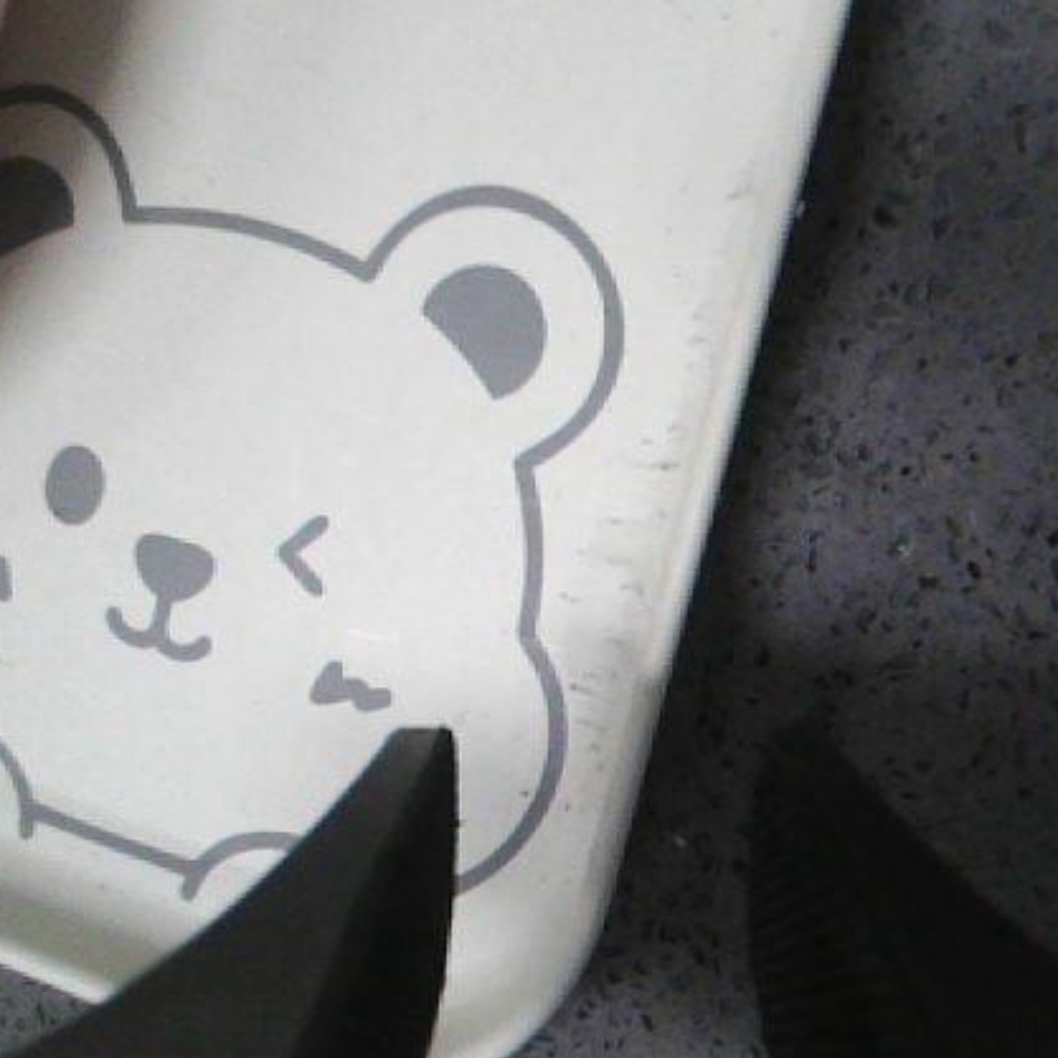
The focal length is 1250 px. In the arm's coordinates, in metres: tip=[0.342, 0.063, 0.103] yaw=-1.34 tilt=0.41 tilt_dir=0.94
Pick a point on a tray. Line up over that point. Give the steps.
Tray: at (275, 422)
Spot straight below the gripper: (679, 740)
Error right in the picture: about -0.056 m
Error up in the picture: about 0.038 m
Picture right, in the arm's axes = (cos(yaw), sin(yaw)) = (cos(-1.34), sin(-1.34)) = (0.229, -0.973)
Picture up, in the arm's axes = (-sin(yaw), cos(yaw)) = (0.973, 0.229)
Move = error right * picture right + error up * picture up = -0.056 * (0.229, -0.973) + 0.038 * (0.973, 0.229) = (0.024, 0.063) m
Target = tip + move = (0.342, 0.063) + (0.024, 0.063) = (0.366, 0.126) m
Distance to move = sqrt(0.024^2 + 0.063^2) = 0.067 m
Lined up before the move (within 0.02 m)? 0.067 >= 0.02, so no
